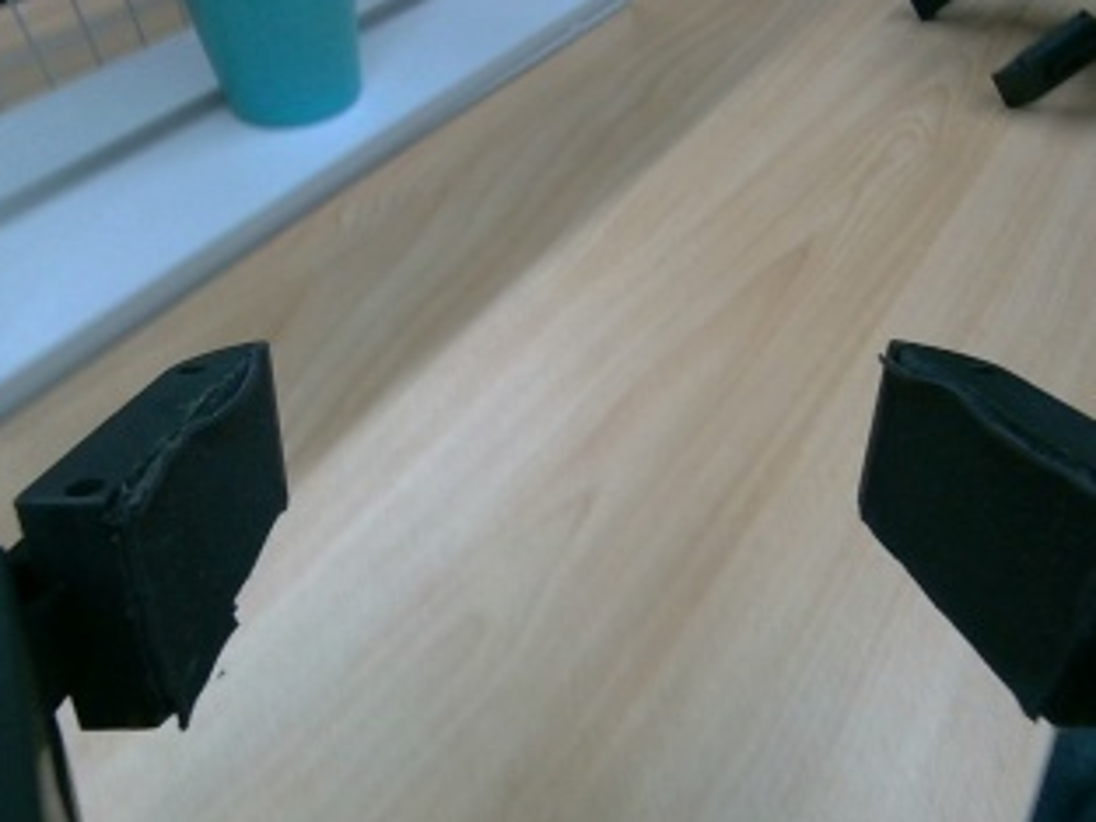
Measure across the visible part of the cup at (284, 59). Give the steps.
Physical size ≈ 5.9 cm
Edges: (211, 59), (358, 59)
Size in pixels = 358 − 211 = 147 px
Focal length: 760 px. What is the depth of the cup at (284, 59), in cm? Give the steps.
Depth = focal length × physical size ÷ size in pixels = 760 × 5.9 ÷ 147 = 30.5 cm
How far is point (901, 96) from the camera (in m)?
0.371
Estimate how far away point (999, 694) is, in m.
0.186
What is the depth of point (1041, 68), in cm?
33.7
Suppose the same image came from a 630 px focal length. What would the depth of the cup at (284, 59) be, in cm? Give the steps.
Depth = focal length × physical size ÷ size in pixels = 630 × 5.9 ÷ 147 = 25.3 cm
